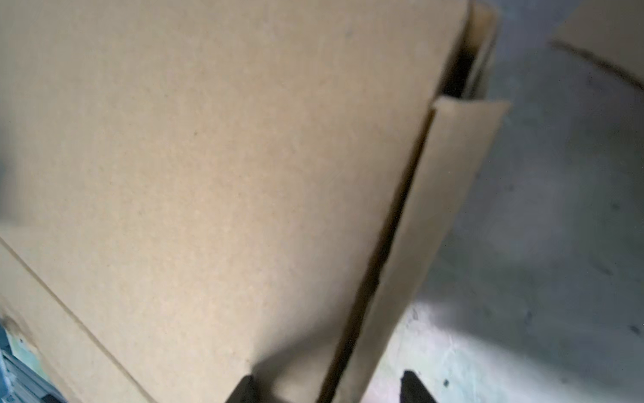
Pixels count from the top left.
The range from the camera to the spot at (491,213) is 4 inches.
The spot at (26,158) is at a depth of 6 inches.
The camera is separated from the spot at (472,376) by 4 inches.
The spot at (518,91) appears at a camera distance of 3 inches.
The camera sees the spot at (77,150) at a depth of 5 inches.
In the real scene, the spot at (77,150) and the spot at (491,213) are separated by 6 inches, point to point.
